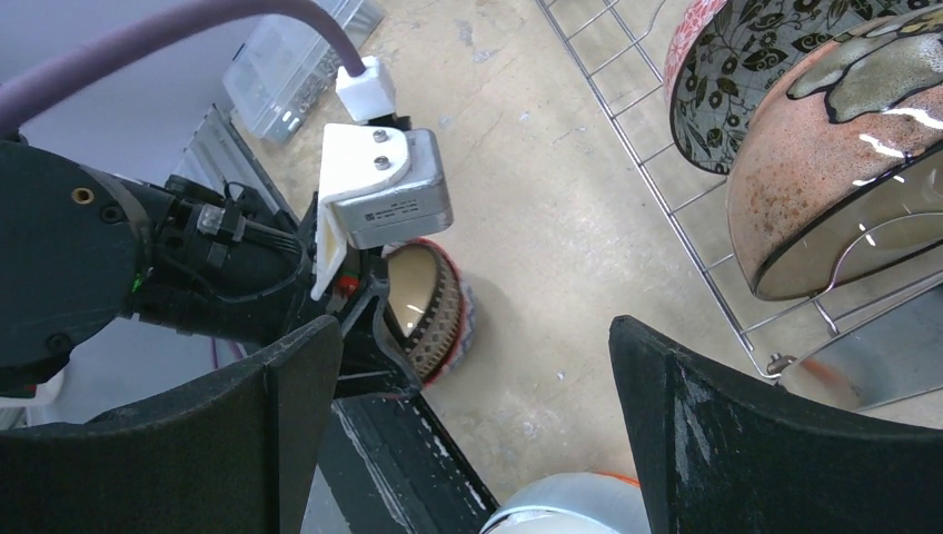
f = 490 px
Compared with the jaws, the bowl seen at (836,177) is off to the right.
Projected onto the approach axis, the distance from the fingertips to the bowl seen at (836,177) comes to 1.1 inches.
